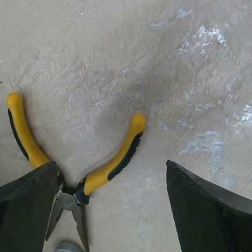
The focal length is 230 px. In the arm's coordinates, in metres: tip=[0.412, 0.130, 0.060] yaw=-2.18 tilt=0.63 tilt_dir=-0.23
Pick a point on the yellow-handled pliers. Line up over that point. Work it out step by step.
Yellow-handled pliers: pixel (97, 181)
Where the gripper would land: (122, 152)
Error right in the image ≈ -0.021 m
Error up in the image ≈ -0.027 m
Image right, in the arm's axes = (cos(yaw), sin(yaw)) = (cos(-2.18), sin(-2.18)) = (-0.572, -0.820)
Image up, in the arm's axes = (-sin(yaw), cos(yaw)) = (0.820, -0.572)
Move = error right · image right + error up · image up = -0.021 · (-0.572, -0.820) + (-0.027) · (0.820, -0.572) = (-0.010, 0.033) m
Goal = tip + move = (0.412, 0.130) + (-0.010, 0.033) = (0.402, 0.163) m
Length of the move = √((-0.010)² + 0.033²) = 0.034 m
Lined up before the move (within 0.02 m)? 0.034 ≥ 0.02, so no
